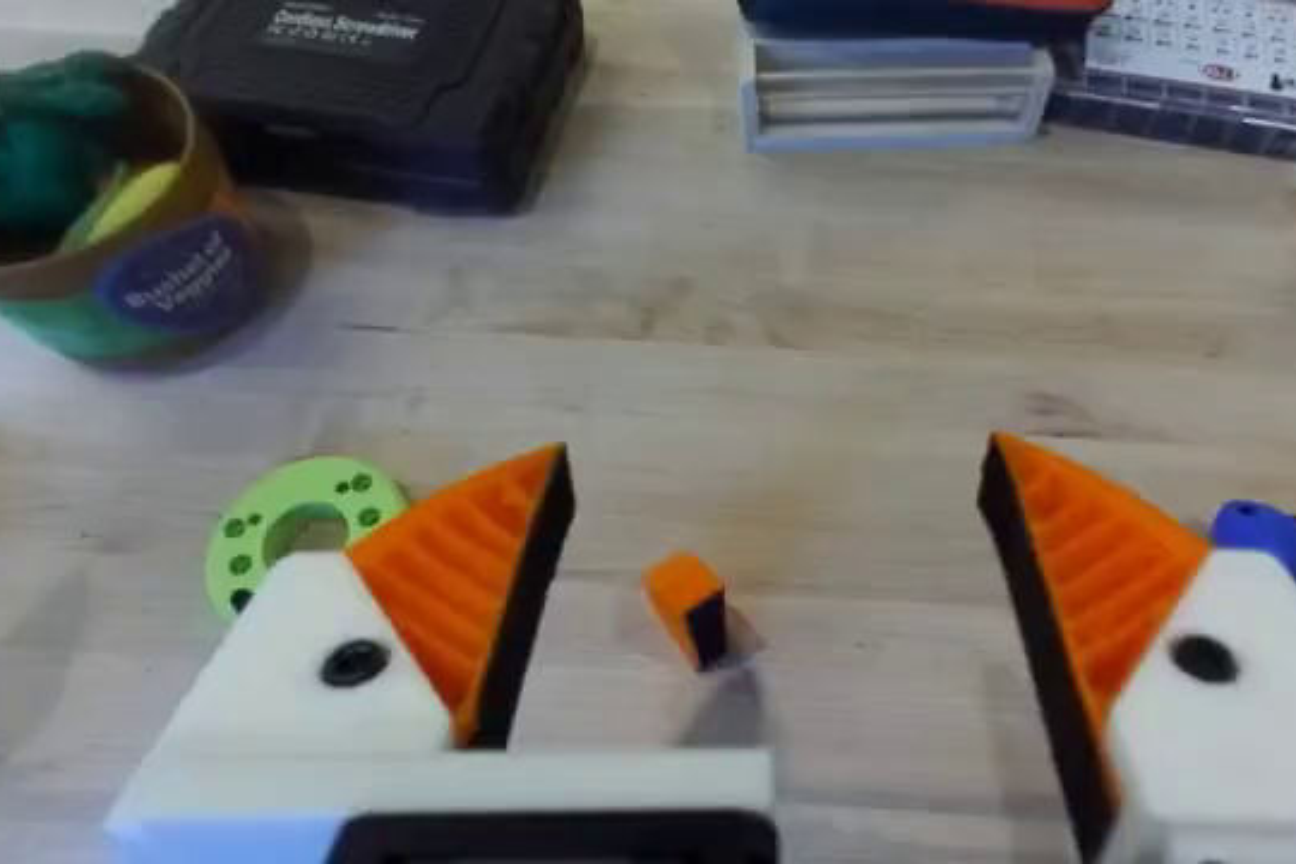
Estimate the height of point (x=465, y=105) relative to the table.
~6.0 centimetres.
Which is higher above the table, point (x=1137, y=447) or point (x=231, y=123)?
Point (x=231, y=123).
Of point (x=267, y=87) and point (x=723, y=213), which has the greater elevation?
Point (x=267, y=87).
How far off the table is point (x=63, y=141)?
~8.8 centimetres.
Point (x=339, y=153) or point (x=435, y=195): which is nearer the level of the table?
Point (x=435, y=195).
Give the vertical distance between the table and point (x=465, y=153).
~5.3 centimetres.
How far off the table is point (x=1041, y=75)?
~4.7 centimetres.
